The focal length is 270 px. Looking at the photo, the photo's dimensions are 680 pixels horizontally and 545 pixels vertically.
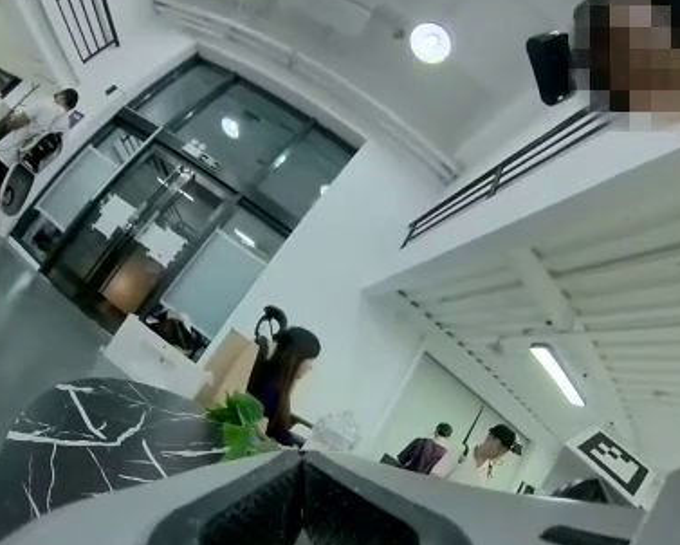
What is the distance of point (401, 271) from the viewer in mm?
2926

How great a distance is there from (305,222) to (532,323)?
9.487 feet

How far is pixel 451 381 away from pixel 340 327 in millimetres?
2050

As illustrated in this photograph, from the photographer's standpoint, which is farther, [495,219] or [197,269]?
[197,269]

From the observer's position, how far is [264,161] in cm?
394.0

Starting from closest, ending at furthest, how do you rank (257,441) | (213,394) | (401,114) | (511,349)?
(257,441) < (213,394) < (511,349) < (401,114)

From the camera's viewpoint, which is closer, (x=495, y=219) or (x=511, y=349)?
(x=495, y=219)

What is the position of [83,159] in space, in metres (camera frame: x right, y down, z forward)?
(-3.745, -1.909, 3.009)

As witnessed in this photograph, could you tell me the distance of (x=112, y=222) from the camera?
3005 millimetres

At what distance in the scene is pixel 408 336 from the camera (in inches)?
145.38

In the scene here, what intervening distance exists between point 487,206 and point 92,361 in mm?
3616

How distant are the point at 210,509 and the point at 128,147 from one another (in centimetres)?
496.3

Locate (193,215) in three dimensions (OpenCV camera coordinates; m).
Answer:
(-1.977, -0.841, 3.443)

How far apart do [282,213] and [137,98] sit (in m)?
3.218

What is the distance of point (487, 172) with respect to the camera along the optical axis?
9.247ft

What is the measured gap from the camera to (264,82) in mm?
4143

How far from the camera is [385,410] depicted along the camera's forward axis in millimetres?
3328

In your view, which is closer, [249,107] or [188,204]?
[188,204]

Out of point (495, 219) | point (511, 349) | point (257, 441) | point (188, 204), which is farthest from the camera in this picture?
point (188, 204)

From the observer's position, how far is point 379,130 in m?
4.317

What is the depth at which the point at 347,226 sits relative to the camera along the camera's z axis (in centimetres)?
376.5

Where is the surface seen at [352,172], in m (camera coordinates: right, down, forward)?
(0.201, -1.475, 4.012)

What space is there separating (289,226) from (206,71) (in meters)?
3.413
